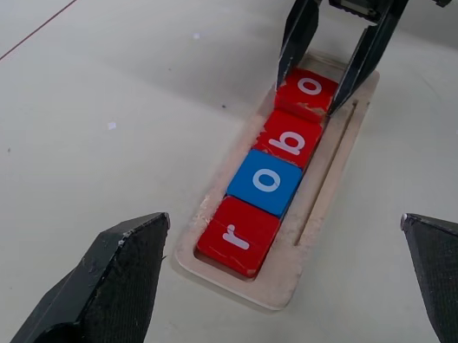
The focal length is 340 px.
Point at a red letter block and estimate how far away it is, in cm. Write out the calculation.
Location: (288, 138)
Endpoints: (264, 126), (314, 148)
Size in the image = √((314 - 264)² + (148 - 126)²) = 55 px
Actual size ≈ 3.0 cm
Depth = focal length × actual size / size in the image = 340 × 3.0 / 55 = 18.5 cm
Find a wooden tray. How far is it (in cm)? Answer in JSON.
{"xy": [271, 290], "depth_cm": 15.9}
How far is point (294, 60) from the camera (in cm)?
20.5
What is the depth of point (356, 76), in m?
0.19
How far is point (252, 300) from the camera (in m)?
0.16
